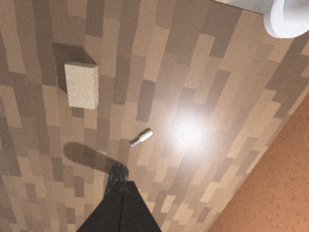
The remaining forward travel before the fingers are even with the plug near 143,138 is 25.1 cm.
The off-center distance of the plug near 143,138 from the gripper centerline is 1.0 cm right.
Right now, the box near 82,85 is 25.3 cm from the gripper tips.
